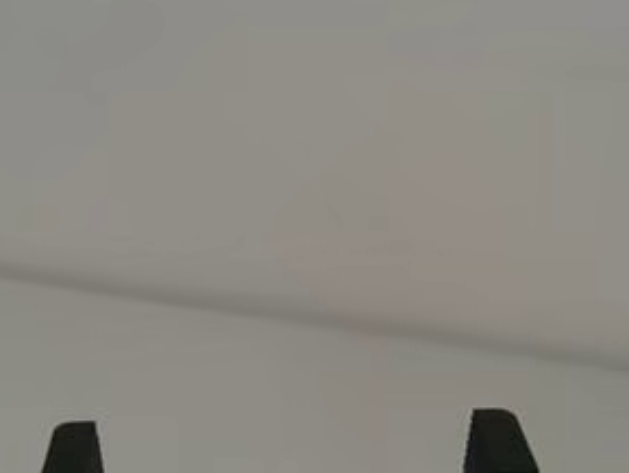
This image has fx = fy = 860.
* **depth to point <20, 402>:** 17 inches
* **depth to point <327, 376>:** 19 inches
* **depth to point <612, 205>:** 18 inches
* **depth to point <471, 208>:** 19 inches
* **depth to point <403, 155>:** 19 inches
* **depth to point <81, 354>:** 19 inches
